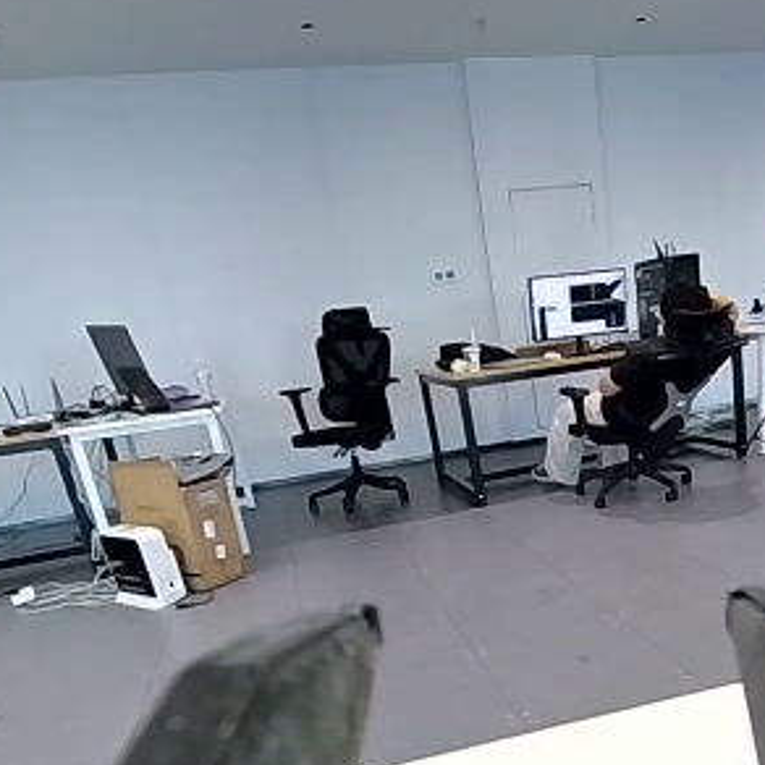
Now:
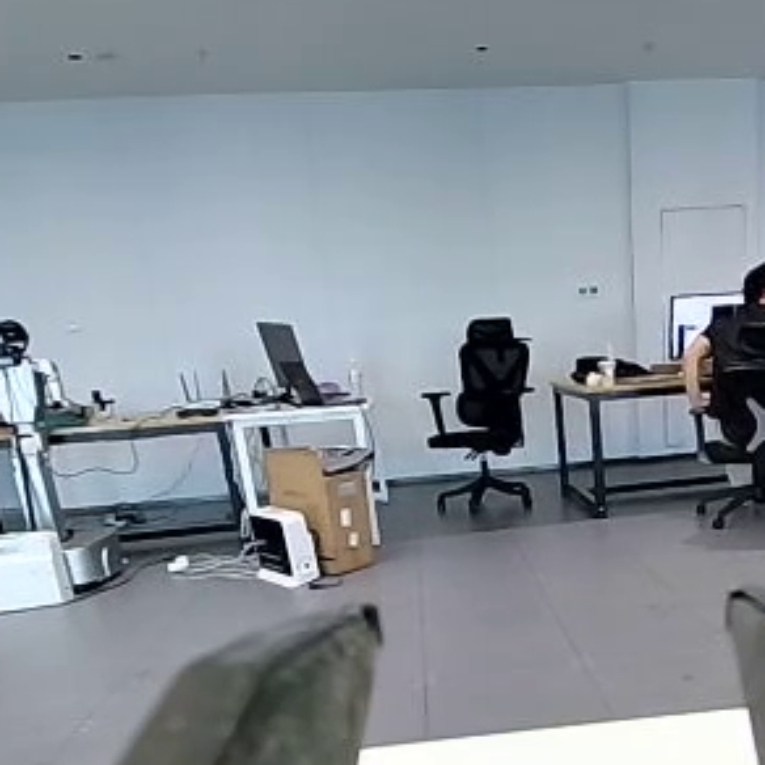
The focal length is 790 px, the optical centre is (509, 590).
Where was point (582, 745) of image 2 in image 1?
[480, 762]
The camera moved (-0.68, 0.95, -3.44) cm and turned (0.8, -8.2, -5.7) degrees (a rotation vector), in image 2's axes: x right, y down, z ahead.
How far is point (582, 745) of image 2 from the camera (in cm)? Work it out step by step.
Same point in image 1: (480, 762)
Lens distortion: small
With the camera's turn undone = (480, 762) rotated by (-0.8, 8.2, 5.7) degrees = (576, 776)
Parallax in y = 776 − 745 = 31 px
Pixels from centre = 776 − 590 = 186 px
Depth = (focal length × move down − pixels from centre × move ahead) ÷ parallax = (790 × 0.95 − 186 × (-3.44)) ÷ 31 = (750.5 − (-639.84)) ÷ 31 = 1390.34 ÷ 31 = 44.8 cm
